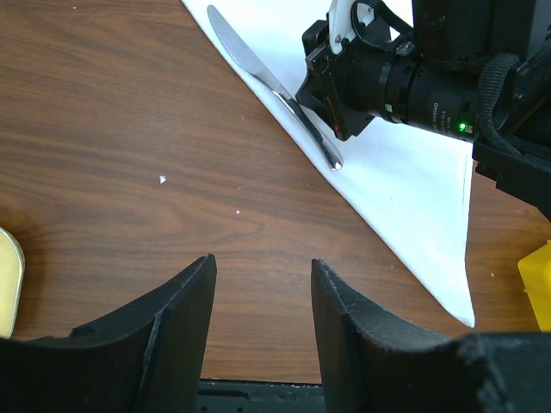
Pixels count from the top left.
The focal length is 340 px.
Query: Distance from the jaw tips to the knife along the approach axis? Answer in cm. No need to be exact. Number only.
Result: 29
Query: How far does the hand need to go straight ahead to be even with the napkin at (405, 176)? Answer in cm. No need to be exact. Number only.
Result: 22
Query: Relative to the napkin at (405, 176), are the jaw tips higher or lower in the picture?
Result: lower
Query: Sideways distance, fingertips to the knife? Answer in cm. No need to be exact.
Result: 3 to the left
